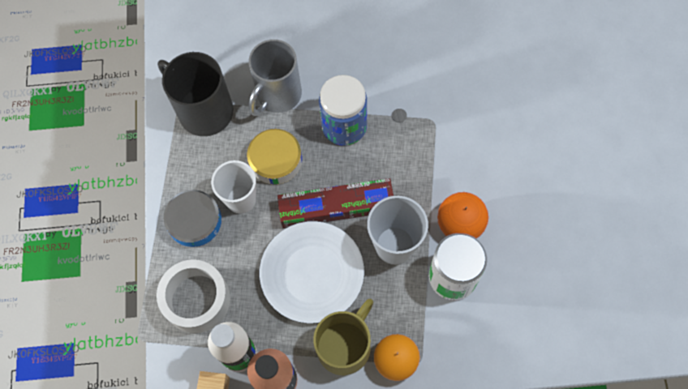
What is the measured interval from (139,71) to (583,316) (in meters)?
1.315

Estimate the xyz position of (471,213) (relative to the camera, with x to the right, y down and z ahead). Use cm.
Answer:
(18.8, 2.8, 121.0)

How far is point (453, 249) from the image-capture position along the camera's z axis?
1150mm

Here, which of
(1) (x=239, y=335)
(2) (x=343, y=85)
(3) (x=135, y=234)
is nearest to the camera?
(1) (x=239, y=335)

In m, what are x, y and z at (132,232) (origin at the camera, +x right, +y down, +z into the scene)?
(-0.496, 0.090, 1.930)

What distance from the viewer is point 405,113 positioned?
1343mm

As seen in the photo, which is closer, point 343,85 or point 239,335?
point 239,335

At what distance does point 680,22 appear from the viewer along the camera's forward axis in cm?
139.0

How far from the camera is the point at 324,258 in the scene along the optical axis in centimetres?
126.0

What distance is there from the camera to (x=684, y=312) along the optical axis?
48.11 inches

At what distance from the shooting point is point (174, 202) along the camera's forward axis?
126.4 centimetres

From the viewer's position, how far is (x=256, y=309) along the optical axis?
1.240 m

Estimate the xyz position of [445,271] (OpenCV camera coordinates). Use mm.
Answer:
(140, 106, 1140)

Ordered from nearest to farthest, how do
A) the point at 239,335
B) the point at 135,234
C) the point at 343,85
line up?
the point at 239,335 < the point at 343,85 < the point at 135,234

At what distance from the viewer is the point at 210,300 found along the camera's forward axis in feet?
4.088

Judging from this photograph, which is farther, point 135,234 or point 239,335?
point 135,234

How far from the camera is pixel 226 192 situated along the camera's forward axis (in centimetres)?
128.7

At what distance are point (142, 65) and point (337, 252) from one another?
1.050 meters

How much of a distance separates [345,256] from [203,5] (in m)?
0.519

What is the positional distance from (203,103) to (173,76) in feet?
0.295

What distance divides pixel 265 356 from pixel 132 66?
1218 mm

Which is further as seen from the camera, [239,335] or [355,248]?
[355,248]

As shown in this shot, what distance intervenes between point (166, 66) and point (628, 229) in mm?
753
